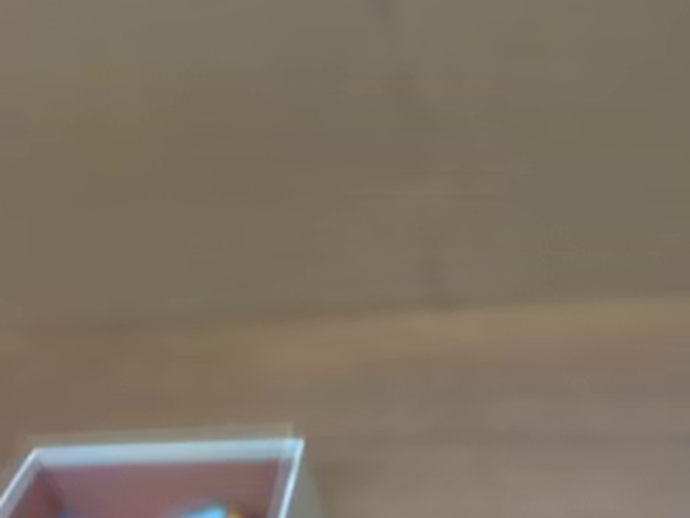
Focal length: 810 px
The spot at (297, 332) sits 77.0 cm from the camera.
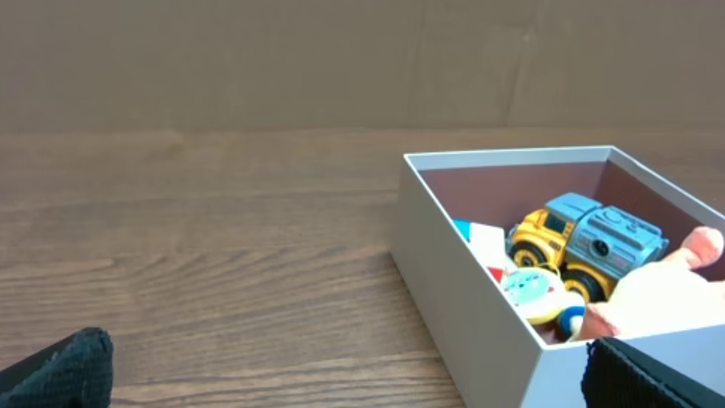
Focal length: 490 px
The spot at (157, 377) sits 28.7 cm from the camera.
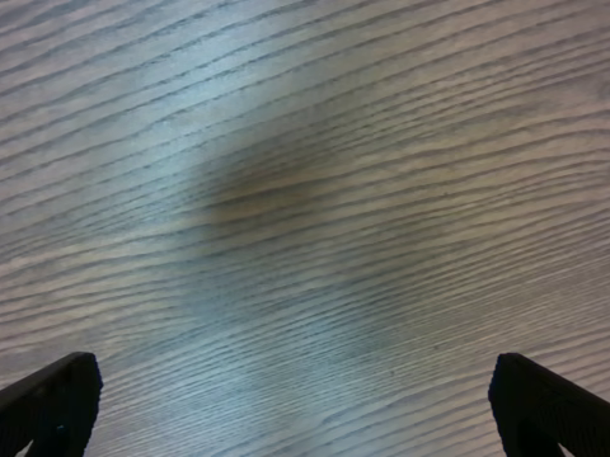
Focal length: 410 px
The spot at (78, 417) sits 8.6 cm from the camera.
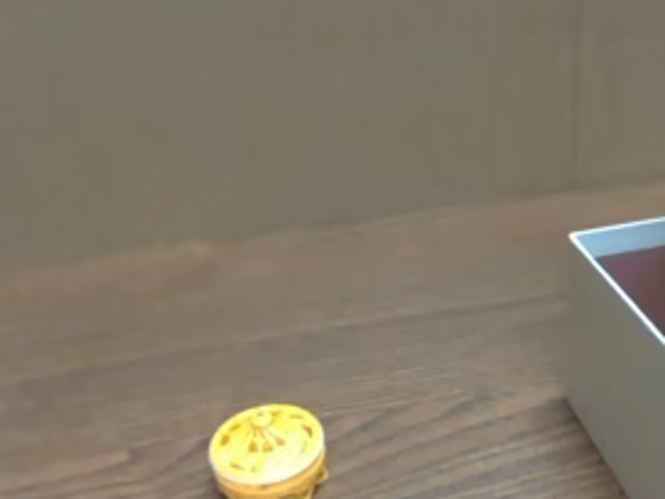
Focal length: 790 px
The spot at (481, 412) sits 38.6 cm from the camera.
